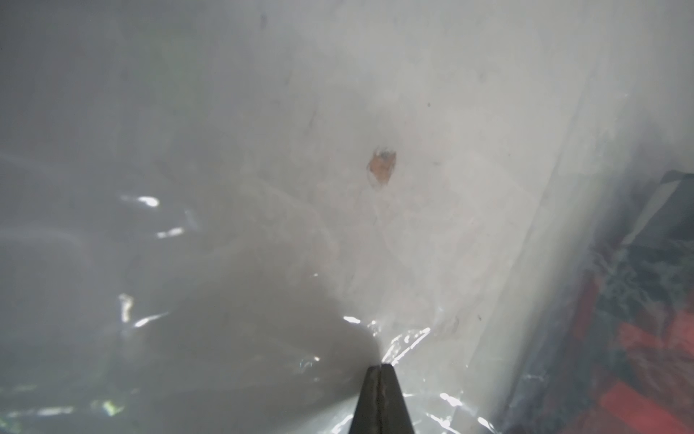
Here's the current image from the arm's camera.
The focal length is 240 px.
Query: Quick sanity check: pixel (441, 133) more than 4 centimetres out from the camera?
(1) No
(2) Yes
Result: (2) Yes
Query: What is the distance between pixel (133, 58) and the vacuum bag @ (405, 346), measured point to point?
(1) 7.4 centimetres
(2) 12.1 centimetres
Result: (2) 12.1 centimetres
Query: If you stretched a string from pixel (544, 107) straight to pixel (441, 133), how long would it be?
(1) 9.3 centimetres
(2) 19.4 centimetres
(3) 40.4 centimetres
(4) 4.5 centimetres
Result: (4) 4.5 centimetres
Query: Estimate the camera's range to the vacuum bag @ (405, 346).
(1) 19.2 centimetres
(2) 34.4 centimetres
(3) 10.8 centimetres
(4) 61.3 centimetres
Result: (3) 10.8 centimetres
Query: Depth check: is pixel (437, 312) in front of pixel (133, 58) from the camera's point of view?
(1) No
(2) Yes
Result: (1) No
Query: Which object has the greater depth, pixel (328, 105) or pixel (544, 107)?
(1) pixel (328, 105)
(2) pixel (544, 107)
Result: (2) pixel (544, 107)
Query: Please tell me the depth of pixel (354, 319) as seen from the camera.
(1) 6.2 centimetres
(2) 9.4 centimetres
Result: (2) 9.4 centimetres
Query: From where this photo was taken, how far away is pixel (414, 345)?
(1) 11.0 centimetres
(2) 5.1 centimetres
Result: (1) 11.0 centimetres
